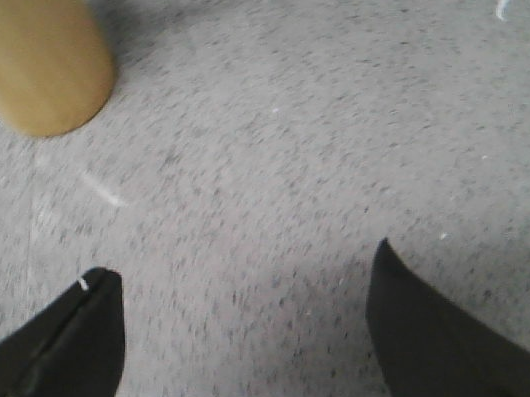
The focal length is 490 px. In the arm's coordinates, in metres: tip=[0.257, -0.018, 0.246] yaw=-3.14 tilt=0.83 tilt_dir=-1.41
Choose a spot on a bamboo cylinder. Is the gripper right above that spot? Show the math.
Bamboo cylinder: pixel (17, 36)
Going straight down, the gripper lands at: (294, 354)
Offset right in the image ≈ -0.115 m
Offset up in the image ≈ 0.138 m
Image right, in the arm's axes = (cos(yaw), sin(yaw)) = (cos(-3.14), sin(-3.14)) = (-1.000, -0.002)
Image up, in the arm's axes = (-sin(yaw), cos(yaw)) = (0.002, -1.000)
Move = offset right * image right + offset up * image up = -0.115 * (-1.000, -0.002) + 0.138 * (0.002, -1.000) = (0.115, -0.138) m
Target = tip + move = (0.257, -0.018) + (0.115, -0.138) = (0.372, -0.156) m
Distance to move = sqrt(0.115^2 + (-0.138)^2) = 0.180 m
Lined up (within 0.02 m)? 0.180 >= 0.02, so no
